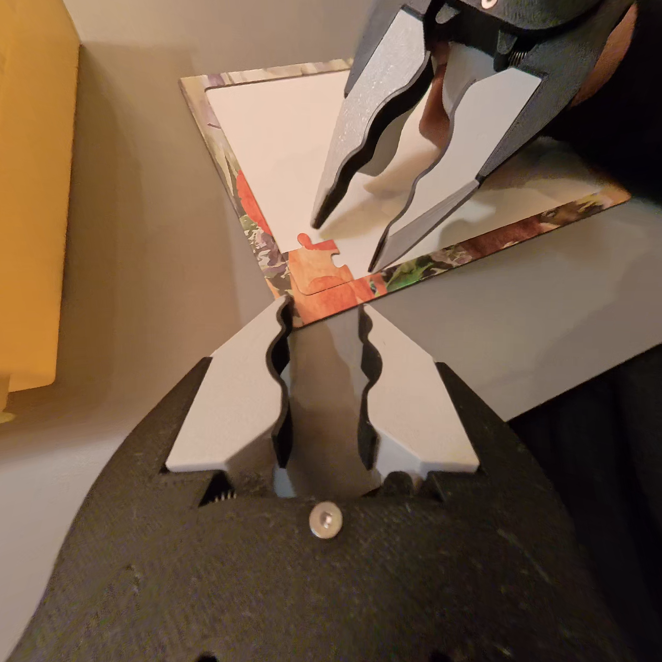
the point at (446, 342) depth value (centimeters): 16.4
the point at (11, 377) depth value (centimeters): 10.6
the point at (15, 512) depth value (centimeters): 11.0
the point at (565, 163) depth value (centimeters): 23.6
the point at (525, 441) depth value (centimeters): 17.0
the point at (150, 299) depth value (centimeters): 14.8
